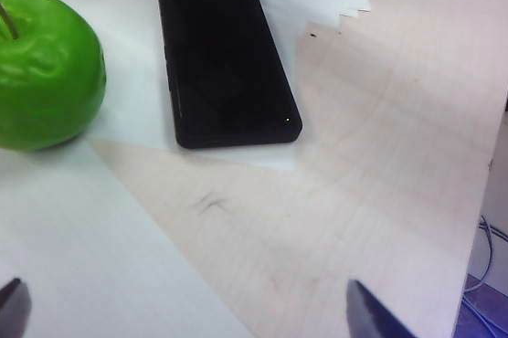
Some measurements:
Quick check: fingertips to the black phone @ (222, 59), along the approach axis, how far?
A. 132 centimetres
B. 71 centimetres
C. 21 centimetres
D. 38 centimetres
C
